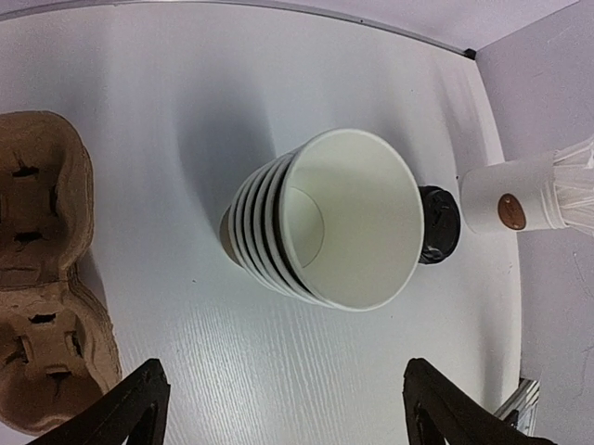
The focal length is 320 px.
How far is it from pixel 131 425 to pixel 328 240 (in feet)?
0.594

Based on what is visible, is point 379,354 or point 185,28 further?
point 379,354

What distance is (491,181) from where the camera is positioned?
37.6 centimetres

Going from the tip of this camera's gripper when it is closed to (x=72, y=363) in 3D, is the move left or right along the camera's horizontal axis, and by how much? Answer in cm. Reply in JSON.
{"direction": "left", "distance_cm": 15.9}

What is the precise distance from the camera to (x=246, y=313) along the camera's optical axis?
276mm

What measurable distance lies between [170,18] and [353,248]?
293 millimetres

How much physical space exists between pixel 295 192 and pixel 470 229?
34.1 cm

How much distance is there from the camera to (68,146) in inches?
6.24

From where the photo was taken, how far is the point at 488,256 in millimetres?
446

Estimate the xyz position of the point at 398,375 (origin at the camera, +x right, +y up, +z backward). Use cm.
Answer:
(13.8, -19.9, -34.3)

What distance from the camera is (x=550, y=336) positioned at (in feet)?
1.510

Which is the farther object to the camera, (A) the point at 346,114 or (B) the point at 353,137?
(A) the point at 346,114

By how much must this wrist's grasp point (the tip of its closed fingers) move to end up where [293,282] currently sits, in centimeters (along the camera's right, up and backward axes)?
(0.3, 2.3, -4.9)

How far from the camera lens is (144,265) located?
0.245 metres

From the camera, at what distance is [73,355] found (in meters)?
0.177

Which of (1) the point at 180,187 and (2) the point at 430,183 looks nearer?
(1) the point at 180,187

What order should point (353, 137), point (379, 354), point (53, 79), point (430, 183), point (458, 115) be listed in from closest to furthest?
point (353, 137), point (53, 79), point (379, 354), point (430, 183), point (458, 115)

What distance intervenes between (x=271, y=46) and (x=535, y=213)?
38.3 centimetres

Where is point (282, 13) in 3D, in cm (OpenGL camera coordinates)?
(-0.7, 24.8, -33.0)

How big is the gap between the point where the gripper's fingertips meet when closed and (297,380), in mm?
226

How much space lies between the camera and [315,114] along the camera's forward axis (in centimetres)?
33.0

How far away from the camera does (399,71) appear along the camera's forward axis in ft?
1.311

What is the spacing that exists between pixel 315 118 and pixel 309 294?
23.6cm

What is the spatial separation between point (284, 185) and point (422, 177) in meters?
0.316

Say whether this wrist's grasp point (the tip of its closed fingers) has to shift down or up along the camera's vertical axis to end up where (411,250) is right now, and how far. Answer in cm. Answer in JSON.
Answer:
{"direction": "up", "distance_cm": 3.4}

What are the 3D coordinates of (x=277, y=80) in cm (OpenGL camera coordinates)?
(-1.2, 14.6, -31.6)

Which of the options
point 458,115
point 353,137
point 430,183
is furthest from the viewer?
point 458,115
